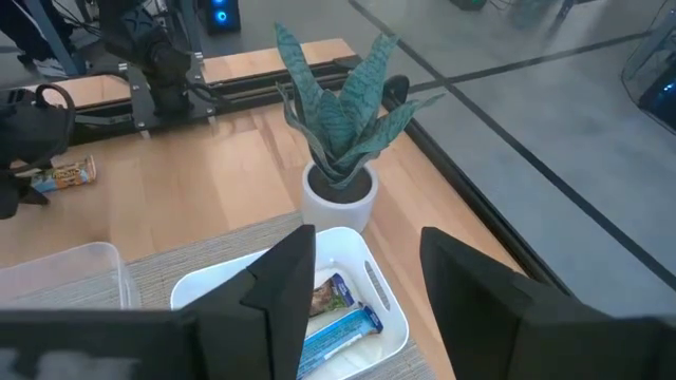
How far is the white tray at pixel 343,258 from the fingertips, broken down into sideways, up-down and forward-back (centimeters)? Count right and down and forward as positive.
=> (-0.4, 16.1, 25.2)
